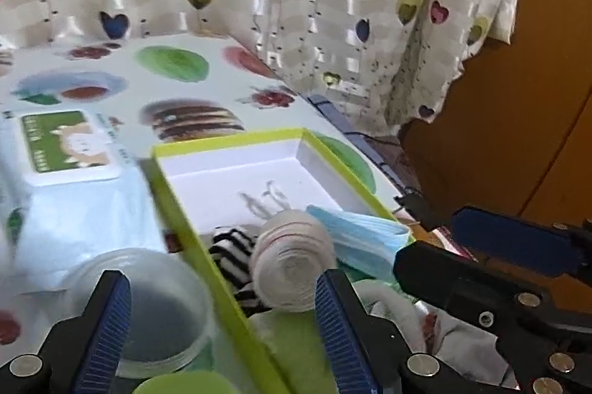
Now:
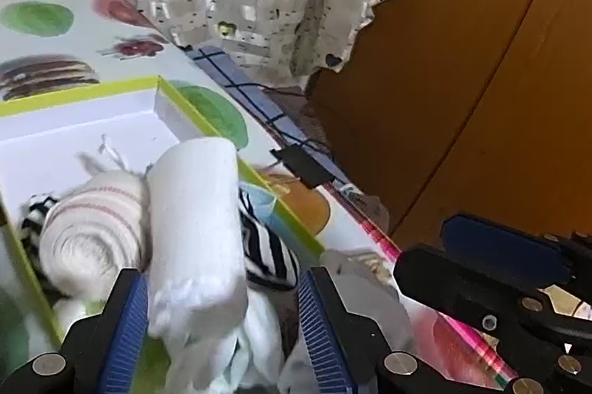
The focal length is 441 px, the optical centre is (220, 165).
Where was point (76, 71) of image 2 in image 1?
[222, 116]
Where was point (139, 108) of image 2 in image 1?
[285, 154]
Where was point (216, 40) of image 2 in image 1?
[321, 89]
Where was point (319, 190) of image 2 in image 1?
[435, 233]
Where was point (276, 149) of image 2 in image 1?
[398, 196]
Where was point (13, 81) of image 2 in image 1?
[166, 122]
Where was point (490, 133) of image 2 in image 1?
[568, 183]
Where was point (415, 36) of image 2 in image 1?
[501, 90]
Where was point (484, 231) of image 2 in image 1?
moved
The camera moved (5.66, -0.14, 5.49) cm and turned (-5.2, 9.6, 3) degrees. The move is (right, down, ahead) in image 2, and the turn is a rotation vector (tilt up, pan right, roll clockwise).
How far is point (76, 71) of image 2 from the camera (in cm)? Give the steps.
In image 1: (222, 116)
Lens distortion: too large to triangulate
Depth by eye ≈ 39.4 cm
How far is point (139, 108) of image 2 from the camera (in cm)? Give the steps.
In image 1: (285, 154)
Lens distortion: small
Corrected for the turn = (285, 154) rotated by (5.2, -9.6, -3) degrees = (209, 113)
Shift in x = 209 − 139 = 70 px
Pixels from centre = 209 − 220 = -11 px
Depth = (focal length × move right − pixels from centre × move ahead) / shift = (441 × 5.66 − (-11) × 5.49) / 70 = (2496.06 − (-60.39)) / 70 = 2556.45 / 70 = 36.5 cm
